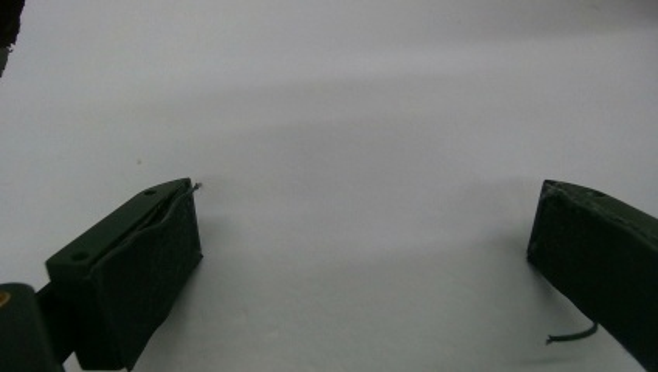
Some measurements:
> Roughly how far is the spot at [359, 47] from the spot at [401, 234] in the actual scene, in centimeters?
7.6 centimeters
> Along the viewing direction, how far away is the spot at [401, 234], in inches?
3.8 inches
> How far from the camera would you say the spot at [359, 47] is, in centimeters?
12.9 centimeters
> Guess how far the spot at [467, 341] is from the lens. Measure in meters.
0.085 meters
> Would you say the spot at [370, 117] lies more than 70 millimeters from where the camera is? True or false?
true
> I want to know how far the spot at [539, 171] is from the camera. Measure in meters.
0.106 meters
